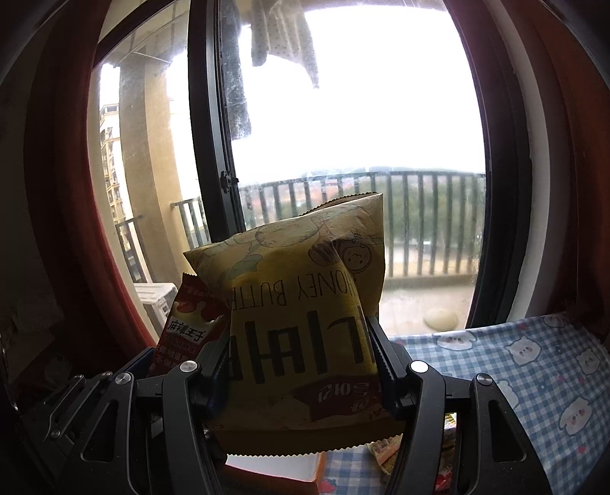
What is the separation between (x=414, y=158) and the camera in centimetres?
50.8

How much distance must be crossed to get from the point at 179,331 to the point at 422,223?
2.006 feet

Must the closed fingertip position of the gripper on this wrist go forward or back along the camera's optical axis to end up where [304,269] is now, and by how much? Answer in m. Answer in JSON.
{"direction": "back", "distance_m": 0.036}

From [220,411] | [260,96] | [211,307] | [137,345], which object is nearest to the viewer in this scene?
[220,411]

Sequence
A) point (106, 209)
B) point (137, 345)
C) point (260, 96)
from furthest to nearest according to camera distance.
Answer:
point (106, 209)
point (137, 345)
point (260, 96)

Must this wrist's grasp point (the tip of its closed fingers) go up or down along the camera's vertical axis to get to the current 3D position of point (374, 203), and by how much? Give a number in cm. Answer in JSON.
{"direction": "up", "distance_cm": 6.9}

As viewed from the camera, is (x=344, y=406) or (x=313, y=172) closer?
(x=344, y=406)

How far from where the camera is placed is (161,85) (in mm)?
497

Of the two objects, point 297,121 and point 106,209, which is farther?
point 106,209

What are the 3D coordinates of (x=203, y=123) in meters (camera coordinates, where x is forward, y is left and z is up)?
(0.498, 0.263, 0.361)

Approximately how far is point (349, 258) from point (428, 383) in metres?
0.06

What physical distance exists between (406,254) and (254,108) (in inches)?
22.98

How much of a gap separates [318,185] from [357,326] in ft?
1.82

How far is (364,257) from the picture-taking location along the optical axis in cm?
10.8

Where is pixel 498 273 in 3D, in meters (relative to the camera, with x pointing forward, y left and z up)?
(0.506, -0.565, -0.037)

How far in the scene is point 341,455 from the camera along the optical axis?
0.25 m

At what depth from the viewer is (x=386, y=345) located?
0.08 m

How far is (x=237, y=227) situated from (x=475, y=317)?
0.79 meters

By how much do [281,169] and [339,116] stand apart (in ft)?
0.69

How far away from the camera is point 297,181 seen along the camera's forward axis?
0.60 metres

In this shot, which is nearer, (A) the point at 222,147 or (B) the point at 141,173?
(A) the point at 222,147

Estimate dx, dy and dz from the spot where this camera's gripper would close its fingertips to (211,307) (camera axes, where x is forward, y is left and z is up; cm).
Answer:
(2.5, 6.6, 0.4)

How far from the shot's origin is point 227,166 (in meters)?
0.58

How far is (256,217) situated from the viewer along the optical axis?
65.9 cm

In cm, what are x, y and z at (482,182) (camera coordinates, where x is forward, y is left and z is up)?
(48.1, -48.9, 21.5)

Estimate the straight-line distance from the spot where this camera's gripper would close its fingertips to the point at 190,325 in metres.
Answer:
0.08

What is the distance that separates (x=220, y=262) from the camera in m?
0.11
